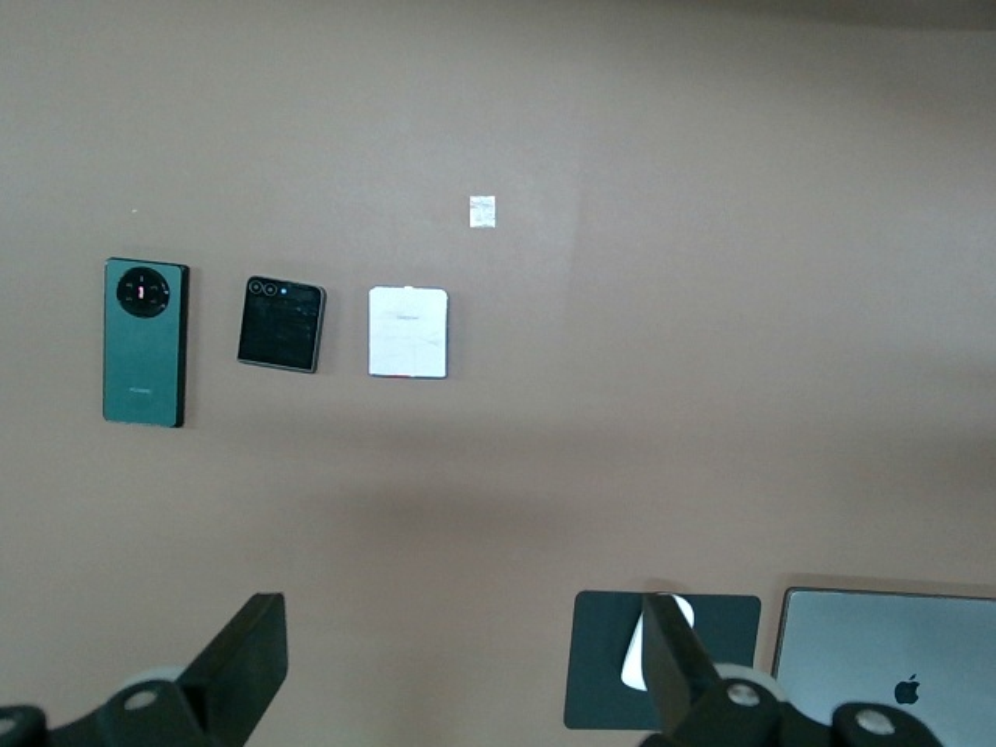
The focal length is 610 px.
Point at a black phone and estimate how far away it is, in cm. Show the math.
Pixel: (284, 326)
Opposite edges: (275, 368), (288, 282)
Apparent size = sqrt((288 - 275)^2 + (368 - 282)^2) = 87 px
Real size: about 8.3 cm
Depth = focal length * real size / apparent size = 610 * 8.3 / 87 = 58.2 cm
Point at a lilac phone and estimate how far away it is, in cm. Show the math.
Pixel: (410, 332)
Opposite edges: (407, 287), (407, 377)
Apparent size = 377 - 287 = 90 px
Real size: about 8.7 cm
Depth = focal length * real size / apparent size = 610 * 8.7 / 90 = 59.0 cm
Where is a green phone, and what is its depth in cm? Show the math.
Pixel: (145, 344)
Opposite edges: (141, 424), (147, 261)
Apparent size = sqrt((147 - 141)^2 + (424 - 261)^2) = 163 px
Real size: about 15.6 cm
Depth = focal length * real size / apparent size = 610 * 15.6 / 163 = 58.4 cm
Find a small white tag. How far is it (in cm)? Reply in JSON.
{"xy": [484, 210], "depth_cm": 58.1}
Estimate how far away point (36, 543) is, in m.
0.596
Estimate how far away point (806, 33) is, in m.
0.577
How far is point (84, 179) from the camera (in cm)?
55.3
